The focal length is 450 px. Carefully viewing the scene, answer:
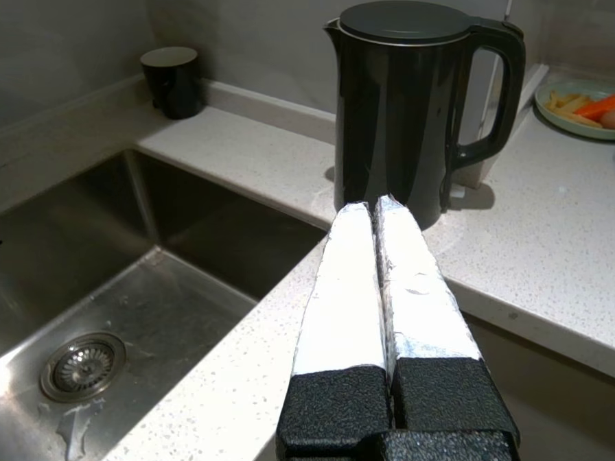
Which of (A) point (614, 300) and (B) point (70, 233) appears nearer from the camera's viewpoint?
(A) point (614, 300)

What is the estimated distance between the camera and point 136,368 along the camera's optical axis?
658 millimetres

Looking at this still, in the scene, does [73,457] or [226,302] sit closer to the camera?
[73,457]

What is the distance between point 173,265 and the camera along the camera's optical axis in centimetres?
81.0

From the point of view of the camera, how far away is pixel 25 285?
0.67m

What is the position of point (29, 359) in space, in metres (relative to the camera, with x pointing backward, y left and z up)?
(-0.677, 0.413, -0.194)

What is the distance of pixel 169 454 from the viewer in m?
0.34

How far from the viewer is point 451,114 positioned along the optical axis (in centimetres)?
45.6

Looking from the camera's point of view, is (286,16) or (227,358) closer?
(227,358)

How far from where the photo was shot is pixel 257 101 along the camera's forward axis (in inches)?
29.43

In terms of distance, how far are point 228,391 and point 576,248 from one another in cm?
41.5

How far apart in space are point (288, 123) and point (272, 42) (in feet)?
0.40

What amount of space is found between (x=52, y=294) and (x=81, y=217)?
0.13 meters

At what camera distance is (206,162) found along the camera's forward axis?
2.207ft

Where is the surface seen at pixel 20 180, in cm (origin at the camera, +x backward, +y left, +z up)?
(-64.8, 40.4, 7.0)

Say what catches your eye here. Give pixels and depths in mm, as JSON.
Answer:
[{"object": "white counter", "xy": [578, 247], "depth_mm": 500}, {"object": "electric kettle", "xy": [399, 103], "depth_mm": 432}]

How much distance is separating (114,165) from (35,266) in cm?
18.8

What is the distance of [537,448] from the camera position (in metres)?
0.54
